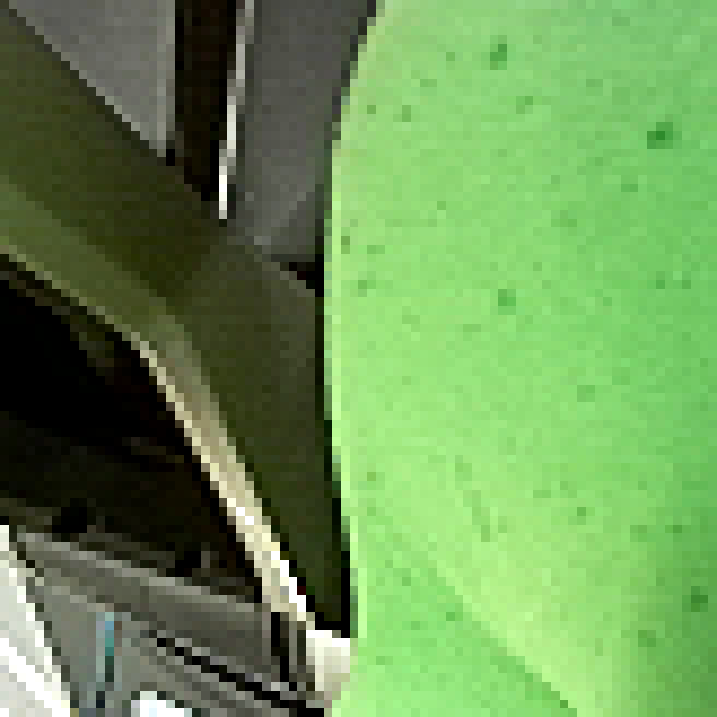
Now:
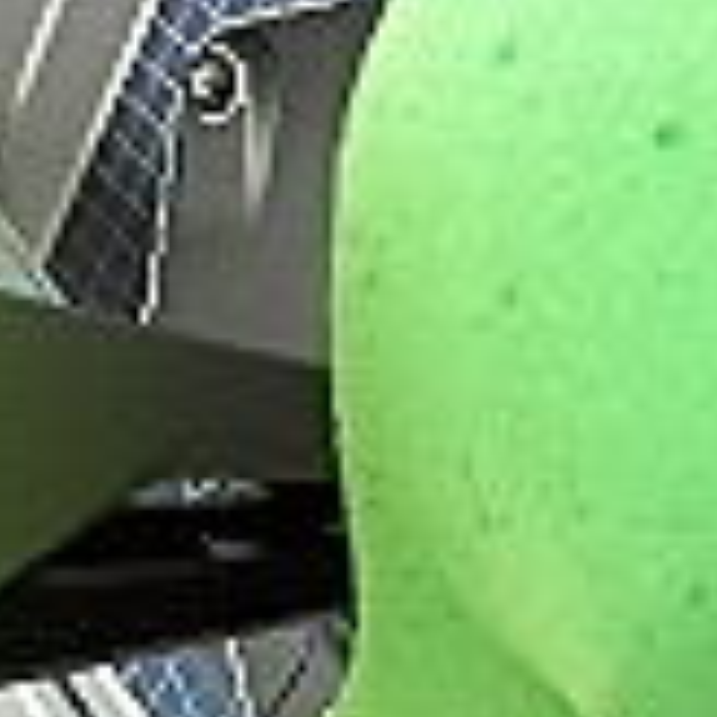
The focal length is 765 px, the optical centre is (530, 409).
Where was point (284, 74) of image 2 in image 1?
out of view
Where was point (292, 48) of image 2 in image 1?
out of view
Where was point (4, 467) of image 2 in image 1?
out of view
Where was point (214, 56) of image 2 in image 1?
out of view
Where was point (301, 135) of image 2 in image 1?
out of view
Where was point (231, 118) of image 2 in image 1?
out of view
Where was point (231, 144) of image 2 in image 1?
out of view
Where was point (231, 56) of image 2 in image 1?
out of view
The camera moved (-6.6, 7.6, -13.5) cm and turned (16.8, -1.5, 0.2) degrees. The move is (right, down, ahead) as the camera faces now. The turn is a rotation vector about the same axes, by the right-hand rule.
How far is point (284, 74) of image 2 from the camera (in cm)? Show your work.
Match in image 1: out of view, so can't triangulate
Estimated depth ≈ 53.9 cm
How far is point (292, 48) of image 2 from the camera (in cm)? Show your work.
Match in image 1: out of view, so can't triangulate
Estimated depth ≈ 53.5 cm
